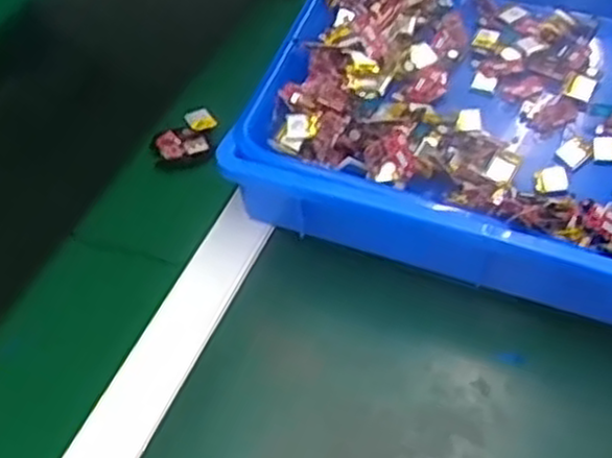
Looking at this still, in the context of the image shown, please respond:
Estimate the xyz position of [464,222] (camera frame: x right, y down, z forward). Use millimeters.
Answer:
(97, -4, 489)

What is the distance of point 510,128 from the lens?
0.56 meters

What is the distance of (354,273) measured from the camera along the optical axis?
549 millimetres

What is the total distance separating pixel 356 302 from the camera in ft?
1.76

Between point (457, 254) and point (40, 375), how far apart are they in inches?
12.63

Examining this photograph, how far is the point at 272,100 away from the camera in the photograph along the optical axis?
56.5 cm

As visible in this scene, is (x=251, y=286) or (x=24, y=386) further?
(x=24, y=386)

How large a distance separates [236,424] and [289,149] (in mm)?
188

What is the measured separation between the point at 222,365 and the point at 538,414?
19.1 centimetres

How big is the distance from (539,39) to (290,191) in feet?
0.76

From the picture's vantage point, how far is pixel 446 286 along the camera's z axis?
536 mm

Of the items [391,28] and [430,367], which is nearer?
[430,367]

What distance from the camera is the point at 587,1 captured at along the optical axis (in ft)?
2.01

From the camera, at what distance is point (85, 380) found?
589 millimetres

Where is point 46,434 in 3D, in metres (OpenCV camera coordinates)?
(-0.195, 0.155, 0.595)

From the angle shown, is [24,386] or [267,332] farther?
[24,386]

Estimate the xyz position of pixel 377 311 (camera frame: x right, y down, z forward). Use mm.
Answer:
(48, 55, 530)

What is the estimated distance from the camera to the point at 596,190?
1.749 ft

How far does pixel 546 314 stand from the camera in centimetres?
51.3

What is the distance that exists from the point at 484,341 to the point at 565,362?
0.171ft

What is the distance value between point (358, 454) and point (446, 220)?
0.498 ft
